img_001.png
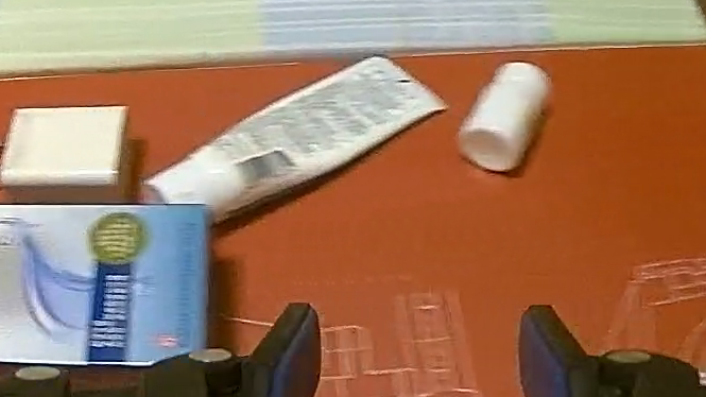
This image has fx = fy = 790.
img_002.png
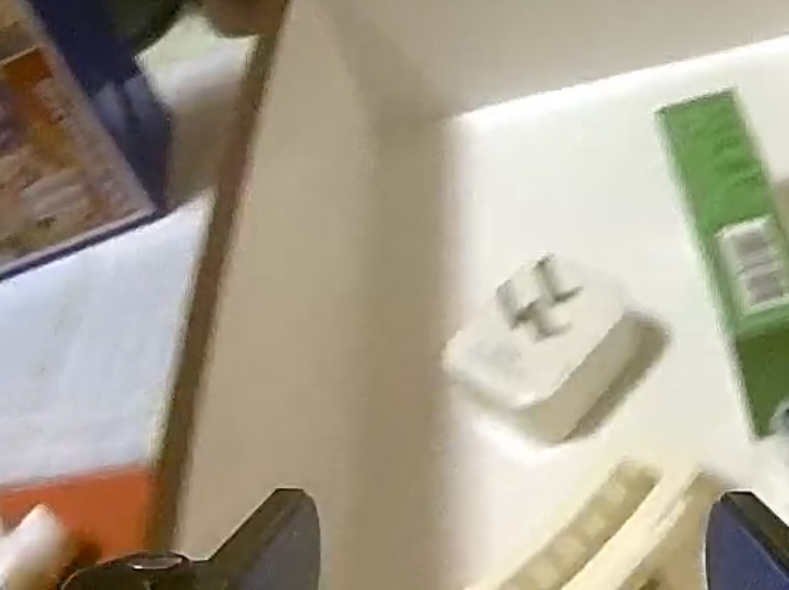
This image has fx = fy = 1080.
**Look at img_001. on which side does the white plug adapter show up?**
Left.

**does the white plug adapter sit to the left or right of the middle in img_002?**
Right.

